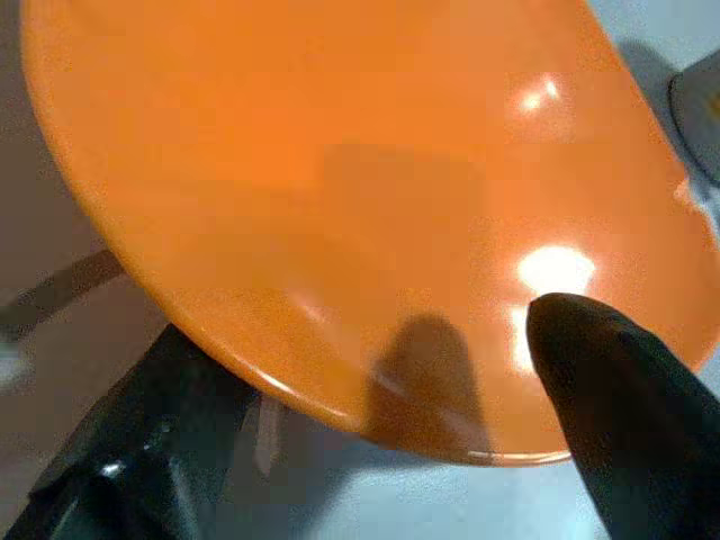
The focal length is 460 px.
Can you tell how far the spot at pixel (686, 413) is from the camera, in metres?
Roughly 0.061 meters.
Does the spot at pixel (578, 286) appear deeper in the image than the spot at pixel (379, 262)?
Yes.
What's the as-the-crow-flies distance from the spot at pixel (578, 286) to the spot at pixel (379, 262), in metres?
Roughly 0.076 meters.
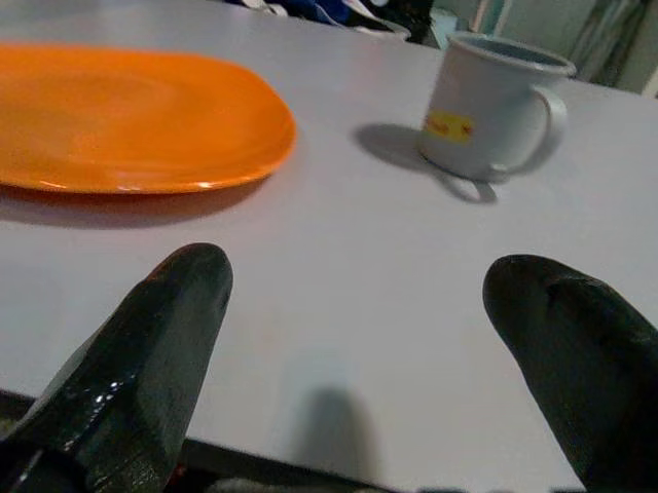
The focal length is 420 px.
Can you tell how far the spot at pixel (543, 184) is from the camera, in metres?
Roughly 0.280 meters.
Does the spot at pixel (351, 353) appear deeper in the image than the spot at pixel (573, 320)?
Yes.
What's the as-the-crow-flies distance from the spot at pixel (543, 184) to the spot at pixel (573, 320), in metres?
Roughly 0.239 meters.
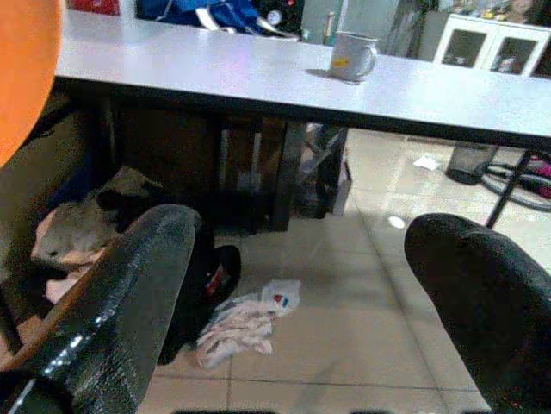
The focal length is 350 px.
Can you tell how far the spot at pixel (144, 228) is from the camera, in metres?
Roughly 0.077 meters.
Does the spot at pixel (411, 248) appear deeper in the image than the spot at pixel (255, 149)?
No.
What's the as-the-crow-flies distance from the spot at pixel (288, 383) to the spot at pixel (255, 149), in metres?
Roughly 0.756 meters.
